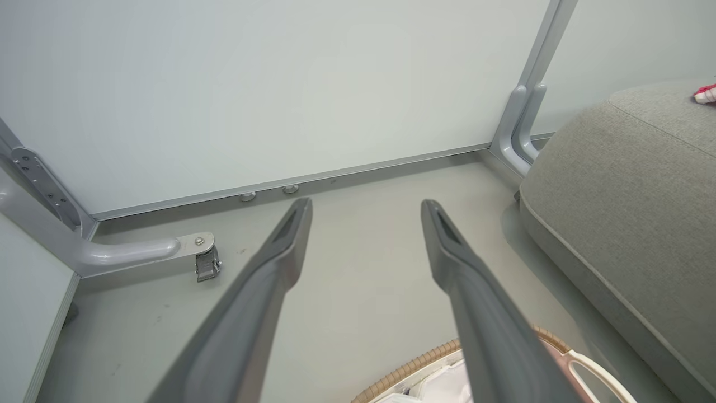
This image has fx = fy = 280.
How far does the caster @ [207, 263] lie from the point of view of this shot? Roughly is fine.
About 462 mm from the camera.
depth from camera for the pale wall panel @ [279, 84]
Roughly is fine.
The camera is 454 mm from the pale wall panel @ [279, 84].
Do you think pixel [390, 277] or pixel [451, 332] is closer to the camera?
Pixel [451, 332] is nearer the lens.
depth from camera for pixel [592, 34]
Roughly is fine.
596 mm from the camera.
